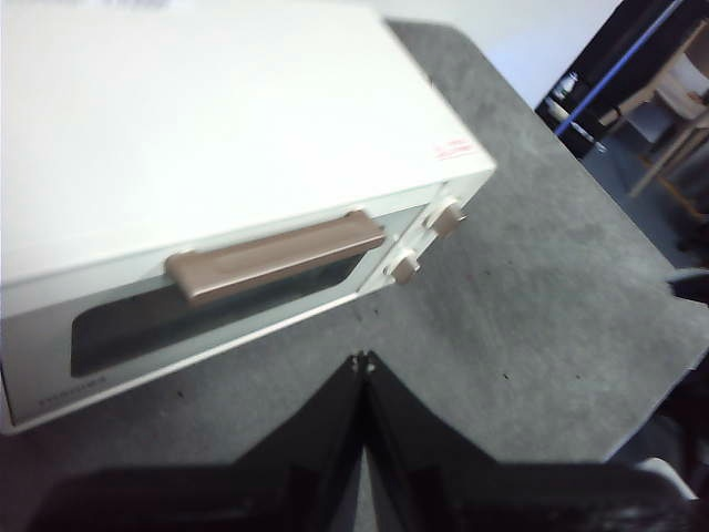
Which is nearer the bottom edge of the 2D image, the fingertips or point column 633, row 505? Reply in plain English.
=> Point column 633, row 505 is nearer the bottom of the 2D image than the fingertips.
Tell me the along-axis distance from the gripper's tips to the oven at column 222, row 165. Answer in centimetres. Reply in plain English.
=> Looks like 18.5 centimeters.
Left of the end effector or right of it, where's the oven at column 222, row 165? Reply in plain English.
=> Left for the oven at column 222, row 165.
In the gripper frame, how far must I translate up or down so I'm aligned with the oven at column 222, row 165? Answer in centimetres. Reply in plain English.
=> Move 2.4 centimeters up.
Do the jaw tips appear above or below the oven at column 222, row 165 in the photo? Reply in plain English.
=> The jaw tips appear below the oven at column 222, row 165 in the photo.
